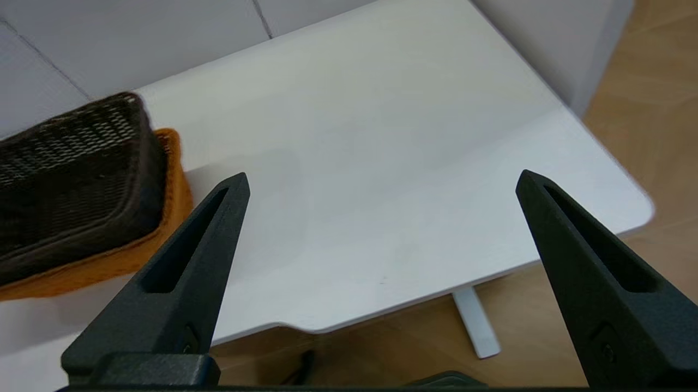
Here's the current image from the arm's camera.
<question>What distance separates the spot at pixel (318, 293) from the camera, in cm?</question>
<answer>Approx. 33.9 cm.</answer>
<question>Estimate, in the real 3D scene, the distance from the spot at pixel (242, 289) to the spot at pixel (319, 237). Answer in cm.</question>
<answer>Approx. 9.5 cm.</answer>
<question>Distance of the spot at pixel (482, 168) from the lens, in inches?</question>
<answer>Approx. 15.2 in.</answer>
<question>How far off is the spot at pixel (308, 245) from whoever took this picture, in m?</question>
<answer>Approx. 0.368 m.</answer>
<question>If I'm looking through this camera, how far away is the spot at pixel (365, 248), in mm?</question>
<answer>Approx. 359 mm.</answer>
